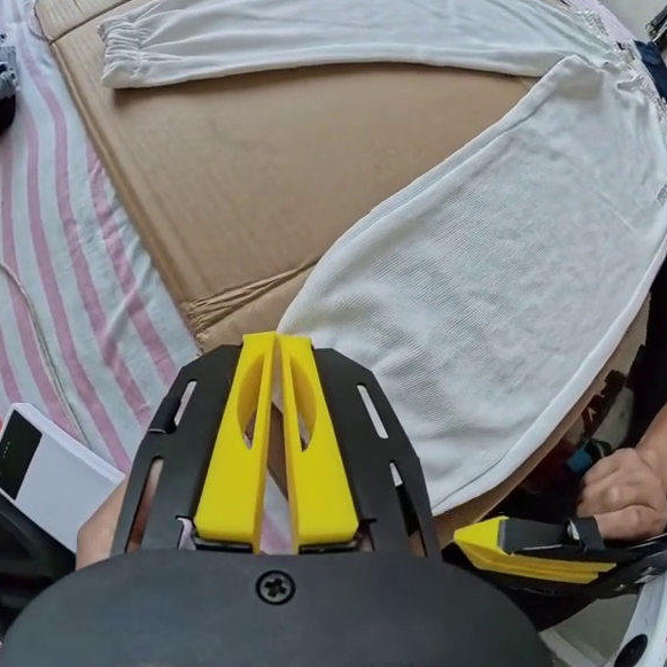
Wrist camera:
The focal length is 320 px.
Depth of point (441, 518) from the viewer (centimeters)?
29.5 cm
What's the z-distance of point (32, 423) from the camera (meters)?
0.221 m
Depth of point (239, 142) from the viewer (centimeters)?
30.7 cm
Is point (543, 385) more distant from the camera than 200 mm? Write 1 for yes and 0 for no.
1
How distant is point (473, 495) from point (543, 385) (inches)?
6.0 in
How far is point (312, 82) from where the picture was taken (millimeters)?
336 mm
